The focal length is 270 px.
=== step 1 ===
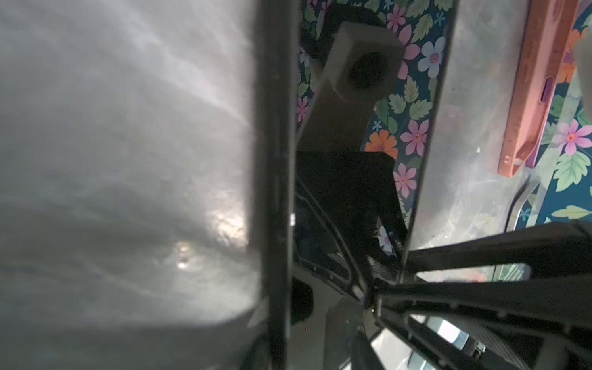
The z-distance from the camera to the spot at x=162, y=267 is 6.5 cm.
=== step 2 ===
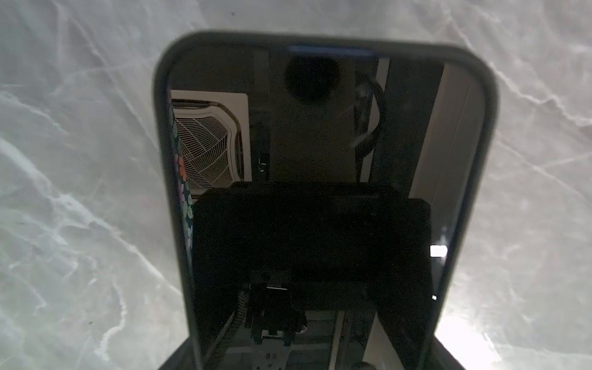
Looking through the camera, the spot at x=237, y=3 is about 9.7 cm away.
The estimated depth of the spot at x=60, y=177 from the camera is 11.8 cm.
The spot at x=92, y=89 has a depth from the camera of 10.9 cm.
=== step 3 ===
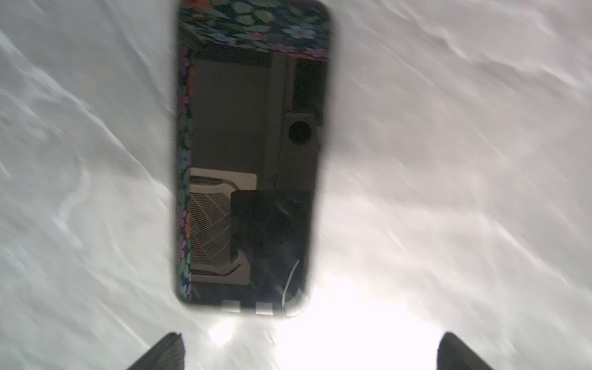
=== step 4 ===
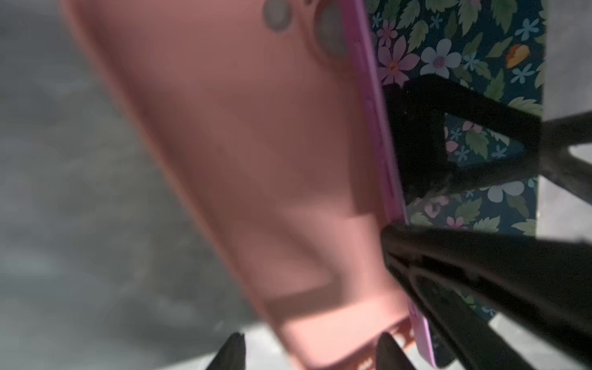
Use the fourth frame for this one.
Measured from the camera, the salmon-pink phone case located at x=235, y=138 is 8.0 cm away.
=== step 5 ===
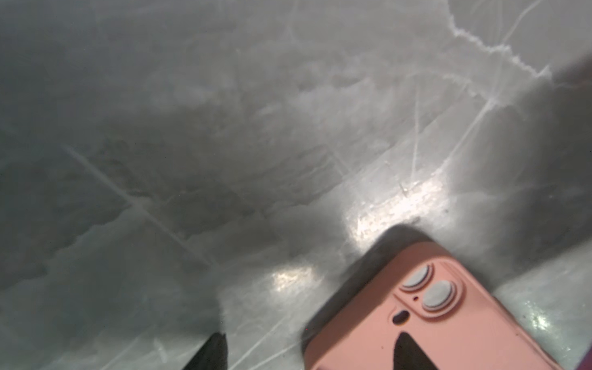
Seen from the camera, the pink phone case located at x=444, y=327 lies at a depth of 11.8 cm.
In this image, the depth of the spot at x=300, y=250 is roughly 9.6 cm.
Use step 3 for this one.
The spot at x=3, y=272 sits 15.9 cm from the camera.
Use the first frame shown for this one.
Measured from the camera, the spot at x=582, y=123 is 48.5 cm away.
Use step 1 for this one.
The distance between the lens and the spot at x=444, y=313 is 9.4 cm.
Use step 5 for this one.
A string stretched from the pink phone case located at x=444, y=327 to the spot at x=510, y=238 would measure 4.8 cm.
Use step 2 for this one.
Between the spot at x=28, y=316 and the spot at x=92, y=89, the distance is 10.8 cm.
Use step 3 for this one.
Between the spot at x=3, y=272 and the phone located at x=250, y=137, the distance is 15.5 cm.
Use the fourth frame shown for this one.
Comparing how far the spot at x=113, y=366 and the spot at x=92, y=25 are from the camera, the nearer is the spot at x=92, y=25.
